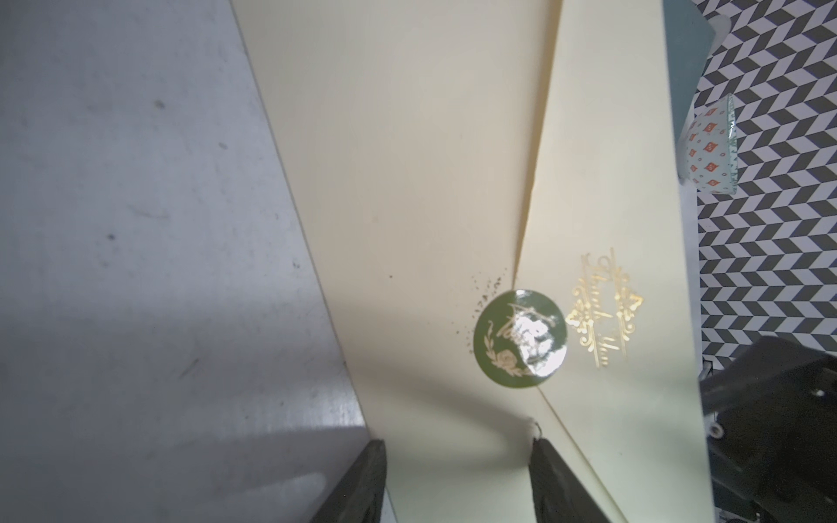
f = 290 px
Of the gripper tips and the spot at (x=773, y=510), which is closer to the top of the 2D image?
the gripper tips
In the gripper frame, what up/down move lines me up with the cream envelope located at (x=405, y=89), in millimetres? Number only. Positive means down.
-96
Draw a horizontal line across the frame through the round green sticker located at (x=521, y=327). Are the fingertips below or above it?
below
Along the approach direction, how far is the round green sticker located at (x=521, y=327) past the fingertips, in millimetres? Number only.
16
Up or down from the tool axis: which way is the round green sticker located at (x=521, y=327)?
up
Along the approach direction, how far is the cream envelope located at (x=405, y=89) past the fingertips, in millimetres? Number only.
34
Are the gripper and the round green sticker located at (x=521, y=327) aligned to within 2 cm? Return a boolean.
false
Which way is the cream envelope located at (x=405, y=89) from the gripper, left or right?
left
